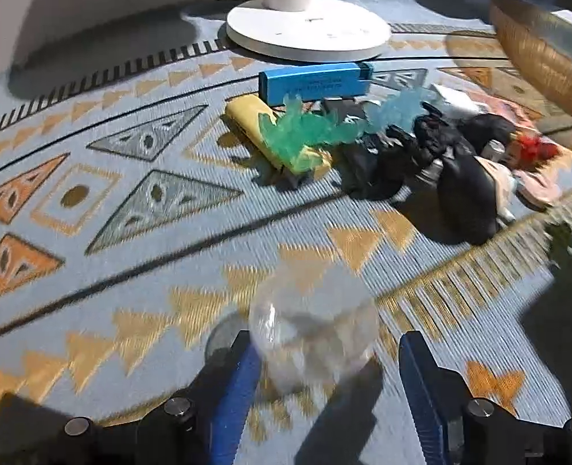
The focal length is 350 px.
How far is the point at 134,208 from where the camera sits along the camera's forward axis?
17.0cm

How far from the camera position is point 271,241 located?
16.1cm

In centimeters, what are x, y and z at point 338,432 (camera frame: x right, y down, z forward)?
(1.8, 7.3, 11.3)

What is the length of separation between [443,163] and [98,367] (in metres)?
0.180

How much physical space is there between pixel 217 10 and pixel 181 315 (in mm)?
337

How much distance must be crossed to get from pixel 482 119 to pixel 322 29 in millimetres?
166

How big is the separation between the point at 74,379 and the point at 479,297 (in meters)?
0.185

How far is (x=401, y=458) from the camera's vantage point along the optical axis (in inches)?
4.18

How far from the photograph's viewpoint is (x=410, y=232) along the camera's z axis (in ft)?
0.550

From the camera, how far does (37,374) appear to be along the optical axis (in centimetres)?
11.7

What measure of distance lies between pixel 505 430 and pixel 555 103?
0.345m

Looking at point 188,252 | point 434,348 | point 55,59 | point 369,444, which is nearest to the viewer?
point 369,444

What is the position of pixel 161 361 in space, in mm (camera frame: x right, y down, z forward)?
(-50, 50, 126)

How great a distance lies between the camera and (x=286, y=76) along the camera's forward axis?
20.7cm

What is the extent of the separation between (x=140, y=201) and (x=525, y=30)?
0.333 m

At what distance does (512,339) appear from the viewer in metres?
0.134

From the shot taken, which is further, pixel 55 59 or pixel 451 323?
pixel 55 59

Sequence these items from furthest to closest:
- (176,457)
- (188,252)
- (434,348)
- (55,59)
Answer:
(55,59) → (188,252) → (434,348) → (176,457)

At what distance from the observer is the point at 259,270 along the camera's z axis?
0.152 m

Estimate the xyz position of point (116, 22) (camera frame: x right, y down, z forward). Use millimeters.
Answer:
(-186, -221, 295)

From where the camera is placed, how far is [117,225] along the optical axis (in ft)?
0.536

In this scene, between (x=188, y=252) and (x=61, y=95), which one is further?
(x=61, y=95)
